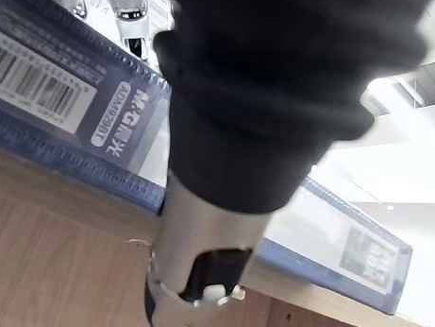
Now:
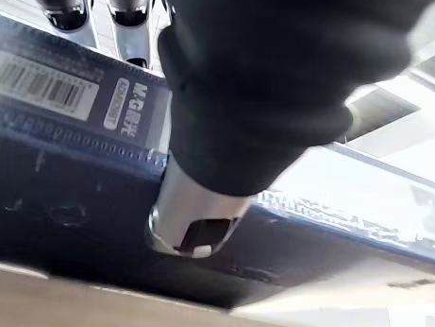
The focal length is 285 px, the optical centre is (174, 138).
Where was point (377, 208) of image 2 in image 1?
hidden
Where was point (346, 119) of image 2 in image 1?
on the gripper
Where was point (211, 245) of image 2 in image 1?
on the gripper
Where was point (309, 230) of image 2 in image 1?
hidden
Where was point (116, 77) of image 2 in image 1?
on the gripper
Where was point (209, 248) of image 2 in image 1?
on the gripper
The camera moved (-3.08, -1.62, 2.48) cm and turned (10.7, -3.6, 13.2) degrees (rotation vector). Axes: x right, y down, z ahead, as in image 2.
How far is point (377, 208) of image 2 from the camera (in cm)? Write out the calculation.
Same point in image 1: hidden, so can't triangulate
Depth by eye ≈ 12.2 cm
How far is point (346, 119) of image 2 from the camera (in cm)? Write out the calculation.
Same point in image 1: it moves with the camera, so can't triangulate
Depth by eye ≈ 6.3 cm
